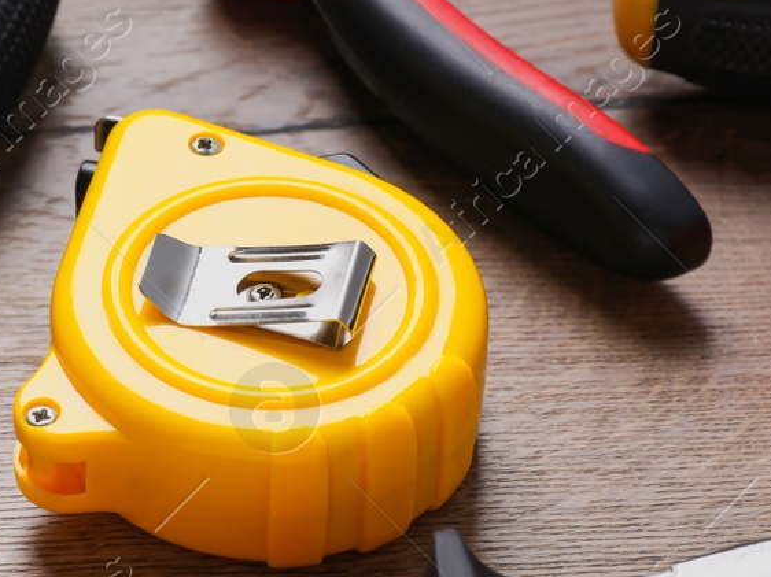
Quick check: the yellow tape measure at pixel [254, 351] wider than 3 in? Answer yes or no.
no
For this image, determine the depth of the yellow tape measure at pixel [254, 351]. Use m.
0.417
